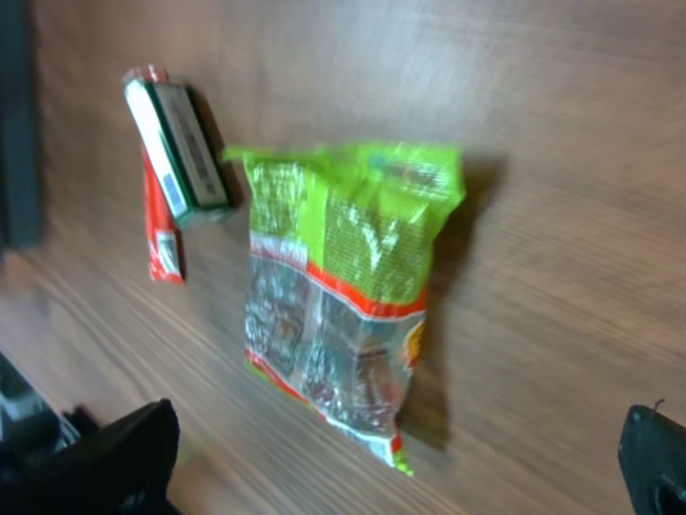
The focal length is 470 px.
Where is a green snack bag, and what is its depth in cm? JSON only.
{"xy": [353, 205], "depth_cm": 22.0}
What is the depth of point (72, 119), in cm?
41.6
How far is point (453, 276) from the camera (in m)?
0.228
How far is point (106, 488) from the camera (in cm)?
7.3
